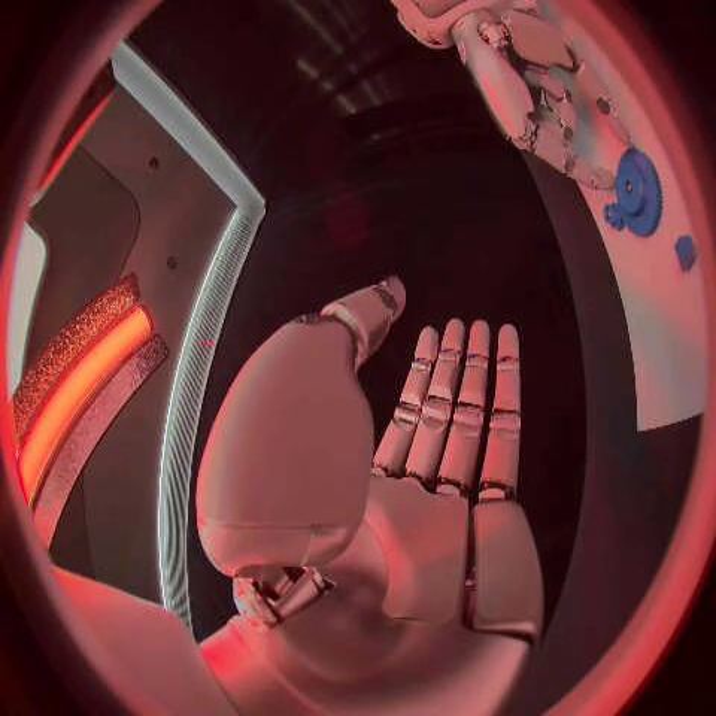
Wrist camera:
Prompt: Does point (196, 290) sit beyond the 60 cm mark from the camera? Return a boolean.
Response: True

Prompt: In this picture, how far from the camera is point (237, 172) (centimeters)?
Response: About 111.8 cm.

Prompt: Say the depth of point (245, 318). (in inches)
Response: About 44.8 in.

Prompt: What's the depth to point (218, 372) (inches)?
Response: About 45.8 in.

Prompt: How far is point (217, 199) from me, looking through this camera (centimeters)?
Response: About 108.9 cm.

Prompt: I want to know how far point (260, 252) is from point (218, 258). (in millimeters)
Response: About 336 mm.

